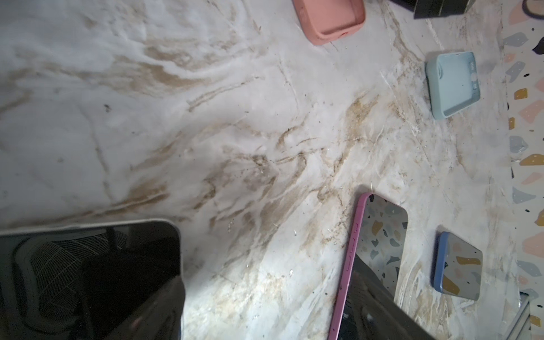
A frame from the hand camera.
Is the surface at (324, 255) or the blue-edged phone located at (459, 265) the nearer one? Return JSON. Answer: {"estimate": "surface at (324, 255)"}
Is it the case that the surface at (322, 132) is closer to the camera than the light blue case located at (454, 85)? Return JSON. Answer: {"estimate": true}
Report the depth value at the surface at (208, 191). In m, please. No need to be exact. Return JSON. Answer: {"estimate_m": 0.12}
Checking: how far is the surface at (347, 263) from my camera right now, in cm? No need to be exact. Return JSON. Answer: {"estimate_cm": 16}
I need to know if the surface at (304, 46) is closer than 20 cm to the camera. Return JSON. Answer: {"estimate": true}
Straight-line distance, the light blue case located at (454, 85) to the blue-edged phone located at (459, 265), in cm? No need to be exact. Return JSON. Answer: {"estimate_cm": 24}
